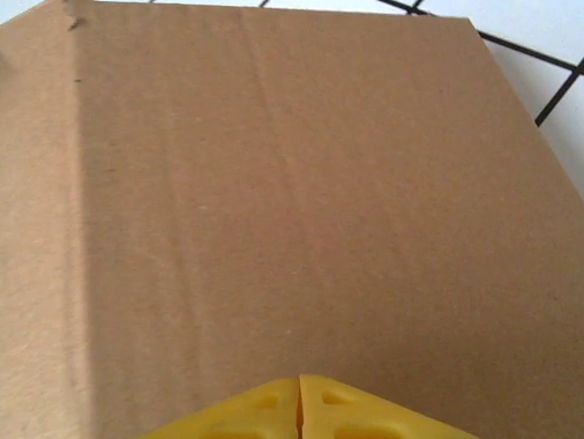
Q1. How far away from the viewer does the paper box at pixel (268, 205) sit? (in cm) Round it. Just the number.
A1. 13

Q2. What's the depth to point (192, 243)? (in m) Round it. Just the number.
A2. 0.12

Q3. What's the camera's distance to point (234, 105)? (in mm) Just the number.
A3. 148

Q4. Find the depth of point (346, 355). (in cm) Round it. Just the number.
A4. 11

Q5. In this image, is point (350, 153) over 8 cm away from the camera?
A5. yes

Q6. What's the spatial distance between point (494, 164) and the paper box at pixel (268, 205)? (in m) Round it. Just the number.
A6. 0.08

